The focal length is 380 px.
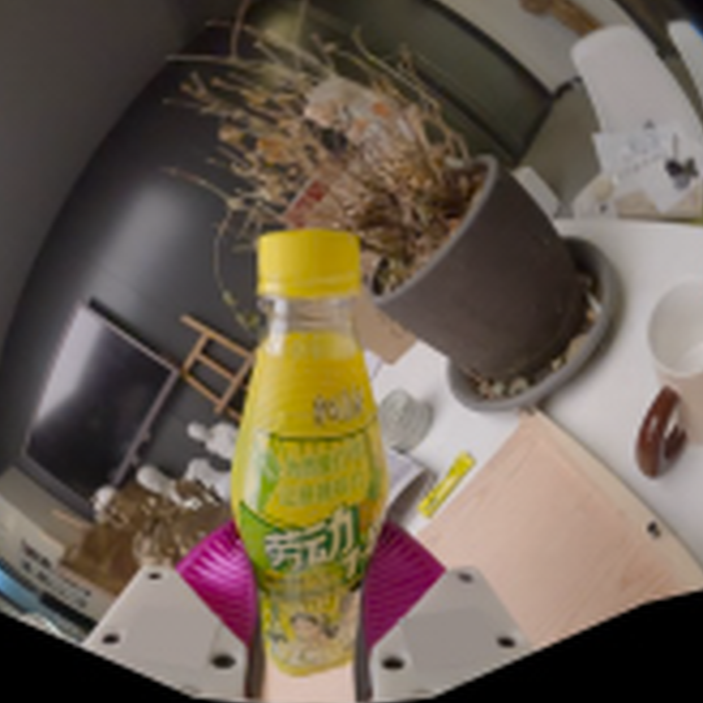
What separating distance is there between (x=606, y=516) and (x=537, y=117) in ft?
12.478

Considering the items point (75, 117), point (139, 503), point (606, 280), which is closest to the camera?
point (606, 280)

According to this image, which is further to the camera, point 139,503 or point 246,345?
point 246,345

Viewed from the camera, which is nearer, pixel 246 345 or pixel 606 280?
pixel 606 280

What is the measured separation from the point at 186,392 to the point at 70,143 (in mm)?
1972

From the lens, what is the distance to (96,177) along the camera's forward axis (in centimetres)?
197.8

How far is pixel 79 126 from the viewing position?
157.0cm

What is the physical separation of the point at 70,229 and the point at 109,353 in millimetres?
987

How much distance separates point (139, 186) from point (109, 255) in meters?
0.520

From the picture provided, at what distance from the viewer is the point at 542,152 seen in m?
2.518

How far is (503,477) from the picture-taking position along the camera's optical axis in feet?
1.191

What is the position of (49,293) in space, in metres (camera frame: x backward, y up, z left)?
(-2.066, 0.470, 2.196)

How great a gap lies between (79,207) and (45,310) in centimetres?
81.4

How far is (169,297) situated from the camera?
227.1cm

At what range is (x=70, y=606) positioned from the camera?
2225 mm

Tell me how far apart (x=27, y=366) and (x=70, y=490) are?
3.633 feet

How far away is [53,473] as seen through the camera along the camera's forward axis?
2.249 metres

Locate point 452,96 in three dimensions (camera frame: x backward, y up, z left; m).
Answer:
(-2.535, 2.159, -0.909)

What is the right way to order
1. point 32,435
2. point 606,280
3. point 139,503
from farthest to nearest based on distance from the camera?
1. point 32,435
2. point 139,503
3. point 606,280

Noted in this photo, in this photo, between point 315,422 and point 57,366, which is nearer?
point 315,422

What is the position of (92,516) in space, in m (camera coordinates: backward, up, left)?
(-2.460, -1.436, 2.244)

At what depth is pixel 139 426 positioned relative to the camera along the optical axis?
2326 mm

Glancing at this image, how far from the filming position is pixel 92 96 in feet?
4.824
